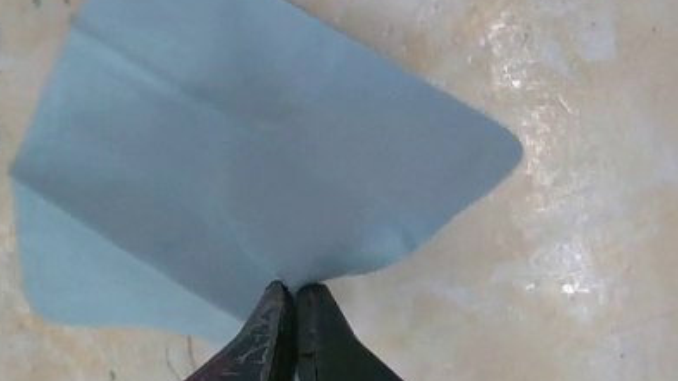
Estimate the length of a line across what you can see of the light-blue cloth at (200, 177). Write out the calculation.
Physical size: about 10.5 cm
Opposite edges: (45, 88), (363, 272)
Apparent size = sqrt((363 - 45)^2 + (272 - 88)^2) = 367 px
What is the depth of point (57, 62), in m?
0.195
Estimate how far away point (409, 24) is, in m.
0.195
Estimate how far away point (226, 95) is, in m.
0.171
